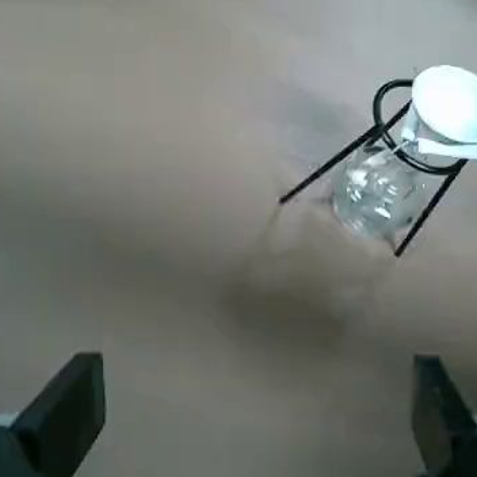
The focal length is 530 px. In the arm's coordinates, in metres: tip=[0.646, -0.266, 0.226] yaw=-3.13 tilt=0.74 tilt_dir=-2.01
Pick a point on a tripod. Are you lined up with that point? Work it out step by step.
Tripod: pixel (430, 208)
Going straight down, the gripper lands at: (156, 432)
Gap right in the picture ≈ 0.185 m
Gap up in the picture ≈ 0.165 m
Picture right, in the arm's axes = (cos(yaw), sin(yaw)) = (cos(-3.13), sin(-3.13)) = (-1.000, -0.012)
Picture up, in the arm's axes = (-sin(yaw), cos(yaw)) = (0.012, -1.000)
Move = gap right × picture right + gap up × picture up = 0.185 × (-1.000, -0.012) + 0.165 × (0.012, -1.000) = (-0.183, -0.167) m
Target = tip + move = (0.646, -0.266) + (-0.183, -0.167) = (0.463, -0.433) m
Length of the move = √((-0.183)² + (-0.167)²) = 0.248 m
Lined up (within 0.02 m)? 0.248 ≥ 0.02, so no
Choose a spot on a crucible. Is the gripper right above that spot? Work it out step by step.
Crucible: pixel (460, 103)
Going straight down, the gripper lands at: (156, 432)
Gap right in the picture ≈ 0.157 m
Gap up in the picture ≈ 0.198 m
Picture right, in the arm's axes = (cos(yaw), sin(yaw)) = (cos(-3.13), sin(-3.13)) = (-1.000, -0.012)
Picture up, in the arm's axes = (-sin(yaw), cos(yaw)) = (0.012, -1.000)
Move = gap right × picture right + gap up × picture up = 0.157 × (-1.000, -0.012) + 0.198 × (0.012, -1.000) = (-0.155, -0.200) m
Target = tip + move = (0.646, -0.266) + (-0.155, -0.200) = (0.491, -0.466) m
Length of the move = √((-0.155)² + (-0.200)²) = 0.253 m
Lined up (within 0.02 m)? 0.253 ≥ 0.02, so no
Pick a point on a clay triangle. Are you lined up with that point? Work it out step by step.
Clay triangle: pixel (451, 149)
Going straight down, the gripper lands at: (156, 432)
Gap right in the picture ≈ 0.159 m
Gap up in the picture ≈ 0.172 m
Picture right, in the arm's axes = (cos(yaw), sin(yaw)) = (cos(-3.13), sin(-3.13)) = (-1.000, -0.012)
Picture up, in the arm's axes = (-sin(yaw), cos(yaw)) = (0.012, -1.000)
Move = gap right × picture right + gap up × picture up = 0.159 × (-1.000, -0.012) + 0.172 × (0.012, -1.000) = (-0.157, -0.174) m
Target = tip + move = (0.646, -0.266) + (-0.157, -0.174) = (0.489, -0.440) m
Length of the move = √((-0.157)² + (-0.174)²) = 0.234 m
Lined up (within 0.02 m)? 0.234 ≥ 0.02, so no
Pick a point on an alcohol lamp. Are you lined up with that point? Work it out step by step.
Alcohol lamp: pixel (377, 194)
Going straight down, the gripper lands at: (156, 432)
Gap right in the picture ≈ 0.160 m
Gap up in the picture ≈ 0.193 m
Picture right, in the arm's axes = (cos(yaw), sin(yaw)) = (cos(-3.13), sin(-3.13)) = (-1.000, -0.012)
Picture up, in the arm's axes = (-sin(yaw), cos(yaw)) = (0.012, -1.000)
Move = gap right × picture right + gap up × picture up = 0.160 × (-1.000, -0.012) + 0.193 × (0.012, -1.000) = (-0.158, -0.195) m
Target = tip + move = (0.646, -0.266) + (-0.158, -0.195) = (0.488, -0.461) m
Length of the move = √((-0.158)² + (-0.195)²) = 0.251 m
Lined up (within 0.02 m)? 0.251 ≥ 0.02, so no
